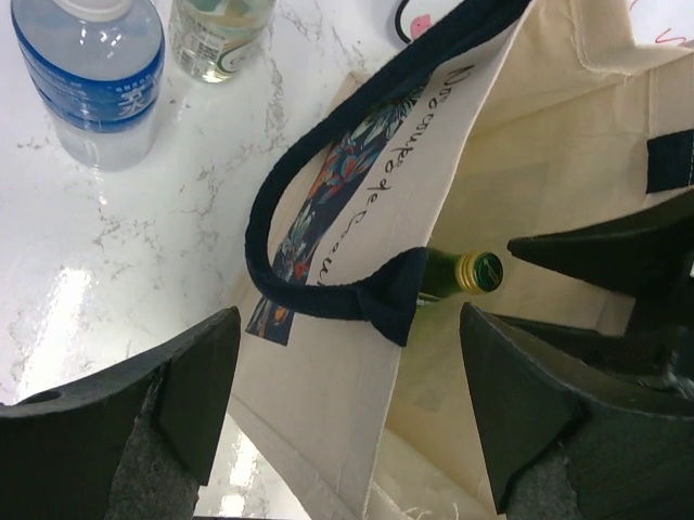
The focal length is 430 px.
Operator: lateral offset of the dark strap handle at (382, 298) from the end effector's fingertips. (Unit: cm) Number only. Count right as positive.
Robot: 1.2
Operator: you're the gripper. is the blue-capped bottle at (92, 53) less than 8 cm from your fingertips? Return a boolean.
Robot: False
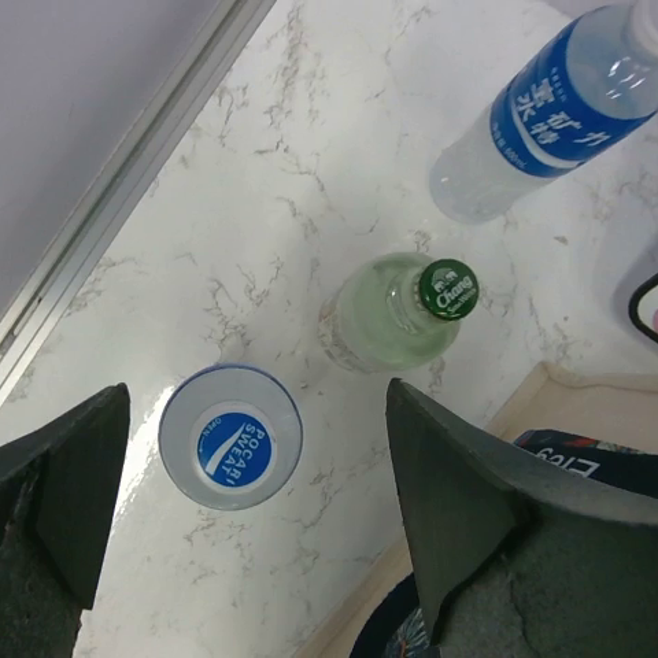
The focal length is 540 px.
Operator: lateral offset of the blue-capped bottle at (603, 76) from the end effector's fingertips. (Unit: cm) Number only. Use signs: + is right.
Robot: 16.0
